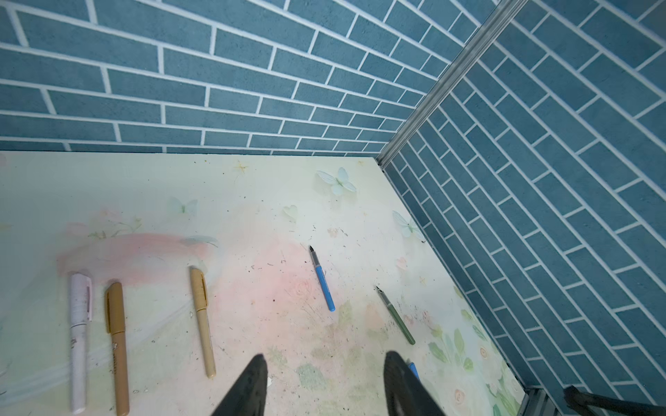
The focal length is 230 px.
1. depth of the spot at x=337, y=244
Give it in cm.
50.8cm.
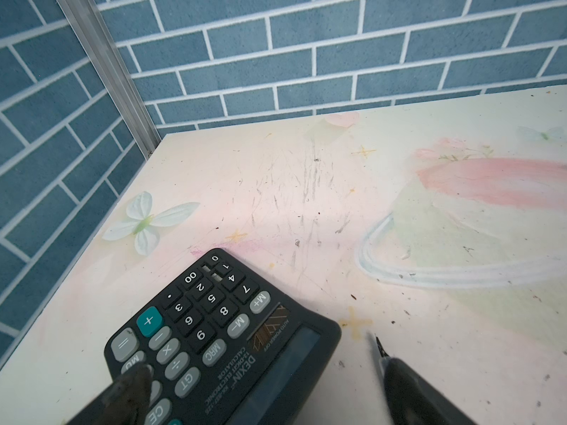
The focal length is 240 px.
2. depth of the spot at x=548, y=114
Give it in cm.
33.4cm.
